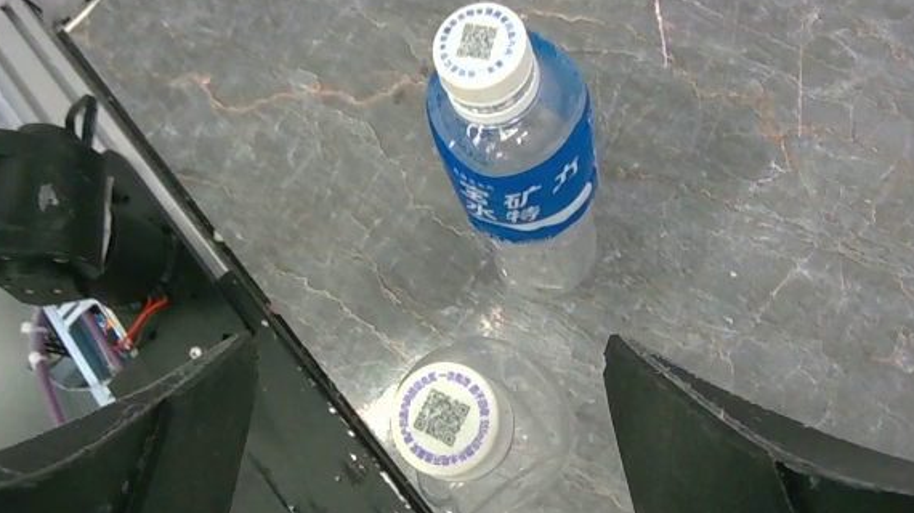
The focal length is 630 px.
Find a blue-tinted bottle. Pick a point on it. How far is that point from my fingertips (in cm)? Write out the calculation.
Where the fingertips would meet: at (430, 351), depth ≈ 14.9 cm
Blue-tinted bottle: at (510, 117), depth ≈ 20.4 cm
Ahead = object depth − fingertip depth = 20.4 − 14.9 = 5.5 cm
Right of the fingertips ≈ 2.6 cm
Down from the fingertips ≈ -6.8 cm
Total distance = √(ahead² + right² + down²) = √(5.5² + 2.6² + (-6.8)²) = 9.1 cm
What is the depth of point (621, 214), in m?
0.378
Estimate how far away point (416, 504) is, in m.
0.366
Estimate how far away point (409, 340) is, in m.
0.390
